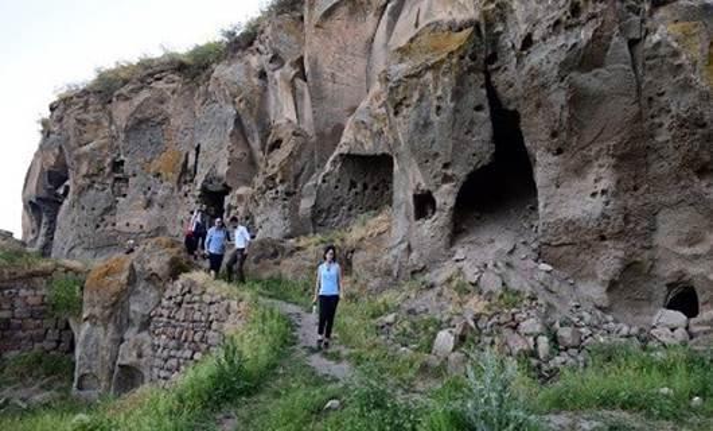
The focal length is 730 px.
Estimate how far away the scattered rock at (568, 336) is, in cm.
904.7
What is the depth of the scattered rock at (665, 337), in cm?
911.7
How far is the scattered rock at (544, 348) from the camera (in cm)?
883.6
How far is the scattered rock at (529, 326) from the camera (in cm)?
919.5
